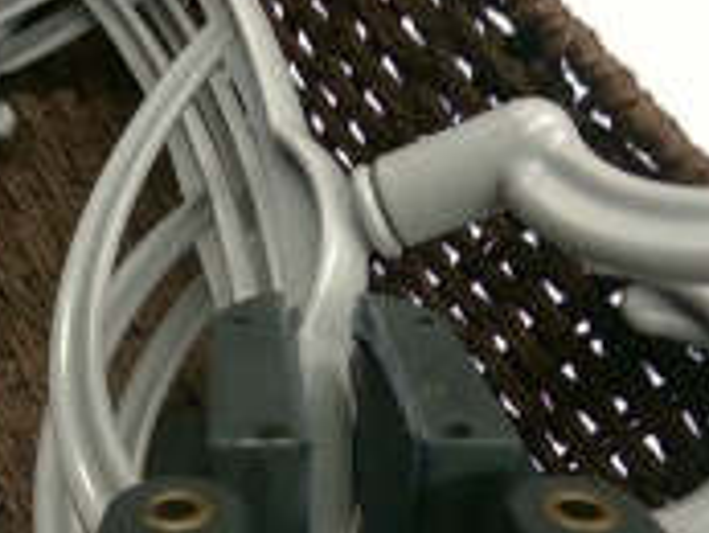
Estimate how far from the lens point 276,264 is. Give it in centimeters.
14.8
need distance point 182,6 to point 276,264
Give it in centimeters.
9.9
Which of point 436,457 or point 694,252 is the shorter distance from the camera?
point 436,457
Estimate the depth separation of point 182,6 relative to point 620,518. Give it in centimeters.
14.8
